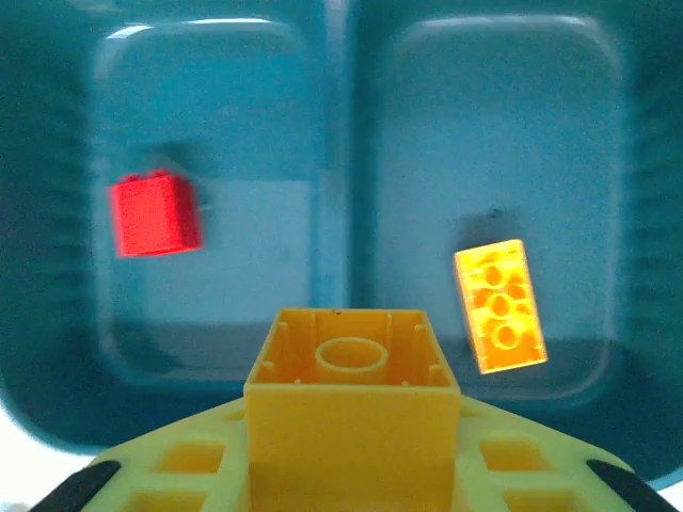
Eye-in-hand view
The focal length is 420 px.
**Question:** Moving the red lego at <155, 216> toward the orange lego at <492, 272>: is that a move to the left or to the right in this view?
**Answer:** right

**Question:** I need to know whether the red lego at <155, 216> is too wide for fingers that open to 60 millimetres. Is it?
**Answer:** No

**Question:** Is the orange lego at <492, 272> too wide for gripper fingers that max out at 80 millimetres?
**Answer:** No

